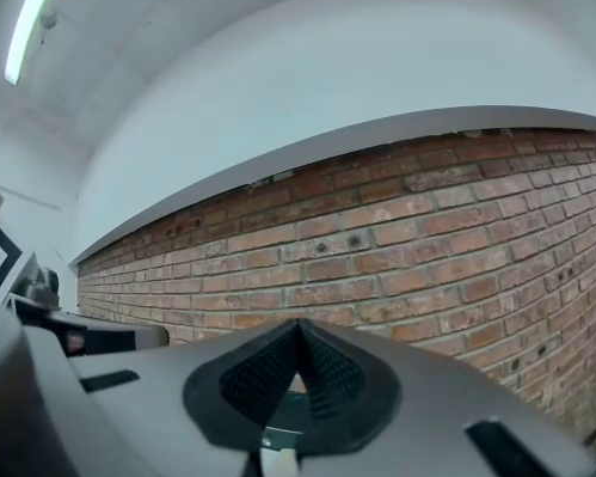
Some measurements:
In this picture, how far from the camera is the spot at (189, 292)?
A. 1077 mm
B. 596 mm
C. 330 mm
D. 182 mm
B.
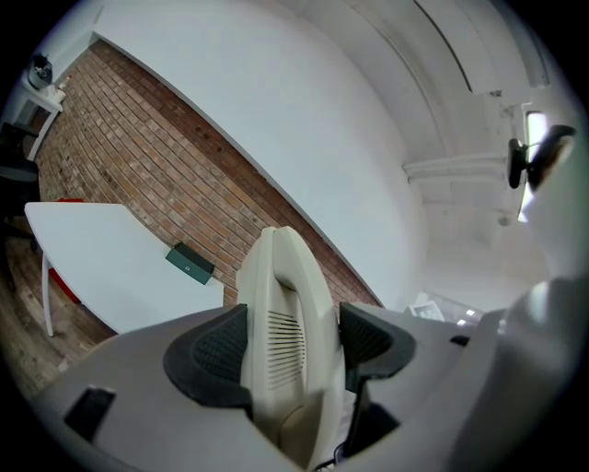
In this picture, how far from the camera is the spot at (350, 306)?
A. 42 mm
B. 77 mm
B.
